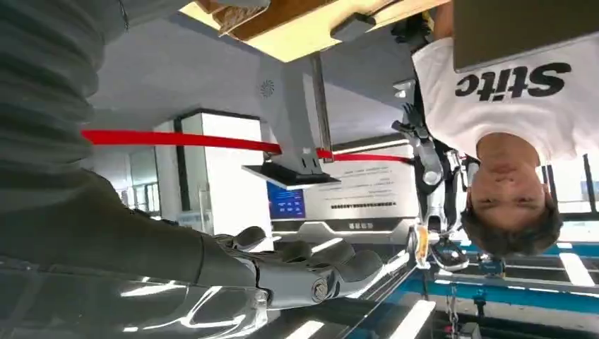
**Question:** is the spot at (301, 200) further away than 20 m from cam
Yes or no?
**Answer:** No.

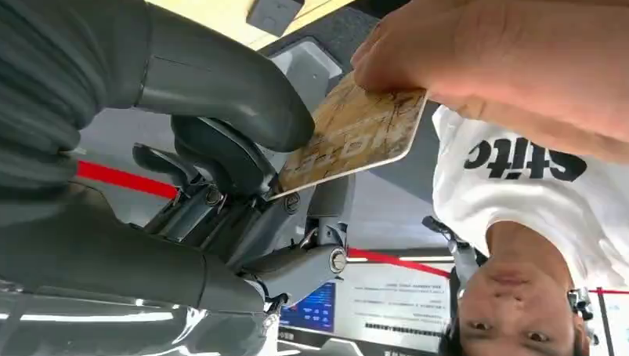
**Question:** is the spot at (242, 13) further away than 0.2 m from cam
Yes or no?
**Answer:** Yes.

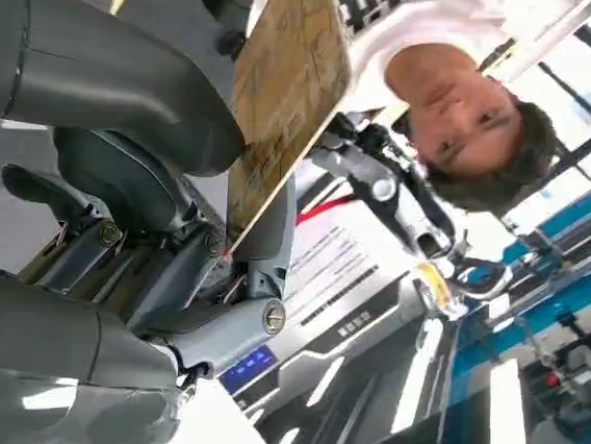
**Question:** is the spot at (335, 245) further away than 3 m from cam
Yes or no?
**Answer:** Yes.

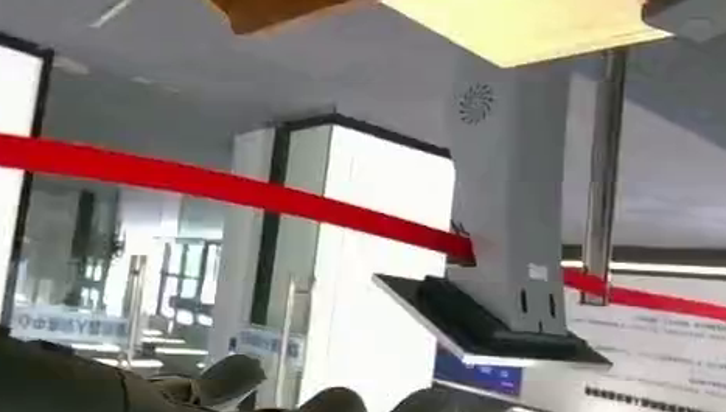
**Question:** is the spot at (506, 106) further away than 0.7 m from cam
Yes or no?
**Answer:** Yes.

